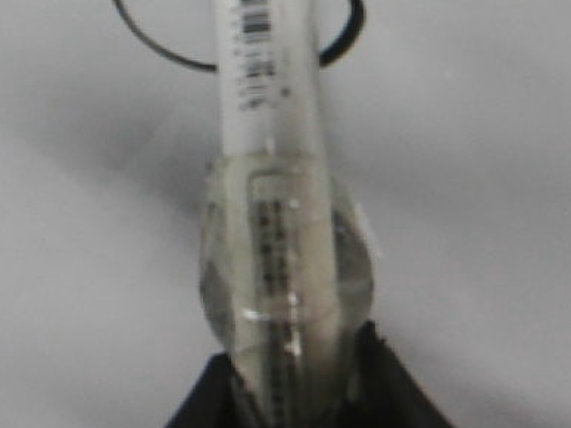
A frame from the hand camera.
The depth of the spot at (75, 419) is 23.8 cm.
The segment joining the spot at (61, 91) and the spot at (75, 419) has a length of 12.1 cm.
Relative to the camera, the spot at (480, 315) is deeper than the spot at (299, 409) by 6.5 cm.
Of the spot at (61, 91) and the spot at (184, 418), the one sitting further away is the spot at (61, 91).
